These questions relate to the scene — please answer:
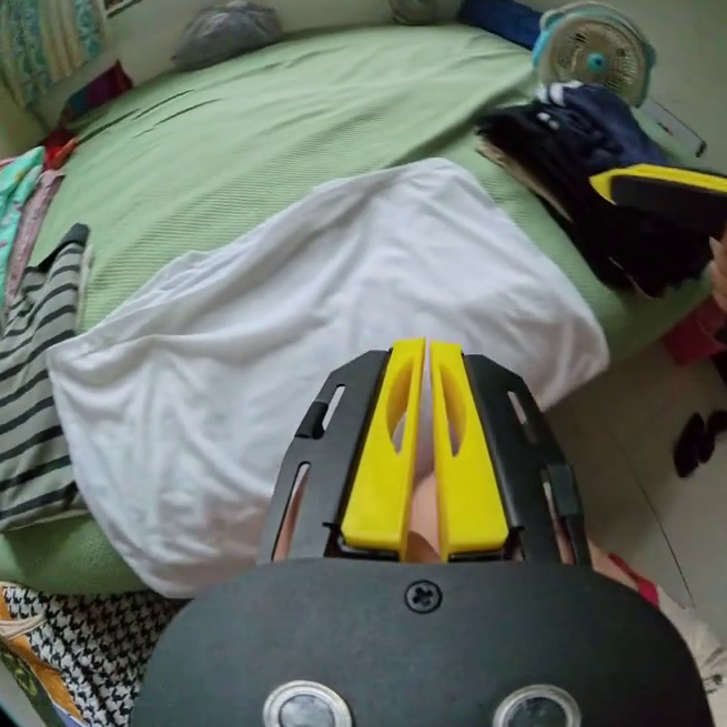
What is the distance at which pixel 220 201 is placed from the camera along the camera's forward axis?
44.7 centimetres

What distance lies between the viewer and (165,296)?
0.377 m

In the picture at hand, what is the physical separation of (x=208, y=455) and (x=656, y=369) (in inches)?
52.71

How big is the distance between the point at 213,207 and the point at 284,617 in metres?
0.544

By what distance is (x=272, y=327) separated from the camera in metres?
0.361

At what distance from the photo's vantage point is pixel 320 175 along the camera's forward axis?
1.505ft

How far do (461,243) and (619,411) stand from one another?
871 mm

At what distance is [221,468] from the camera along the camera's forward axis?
325 millimetres

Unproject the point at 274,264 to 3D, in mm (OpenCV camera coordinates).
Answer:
(-117, -124, 386)

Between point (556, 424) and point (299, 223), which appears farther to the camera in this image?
point (556, 424)

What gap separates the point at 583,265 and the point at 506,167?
0.729ft

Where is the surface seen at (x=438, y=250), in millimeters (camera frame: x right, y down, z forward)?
(94, -147, 378)

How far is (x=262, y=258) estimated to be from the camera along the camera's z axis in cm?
38.7

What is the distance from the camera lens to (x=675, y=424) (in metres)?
0.728

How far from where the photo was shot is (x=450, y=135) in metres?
0.461

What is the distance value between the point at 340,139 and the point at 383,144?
85mm

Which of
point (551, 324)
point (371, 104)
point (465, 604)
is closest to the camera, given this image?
point (465, 604)

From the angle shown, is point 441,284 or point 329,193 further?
point 329,193

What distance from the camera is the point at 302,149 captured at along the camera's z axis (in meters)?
0.492

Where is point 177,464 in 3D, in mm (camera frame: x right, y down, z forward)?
(-224, 116, 329)

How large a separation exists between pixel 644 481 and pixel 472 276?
0.964 metres

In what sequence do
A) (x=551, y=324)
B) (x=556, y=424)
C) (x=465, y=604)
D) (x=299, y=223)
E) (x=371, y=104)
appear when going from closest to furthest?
(x=465, y=604)
(x=551, y=324)
(x=299, y=223)
(x=371, y=104)
(x=556, y=424)

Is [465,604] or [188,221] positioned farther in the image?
[188,221]
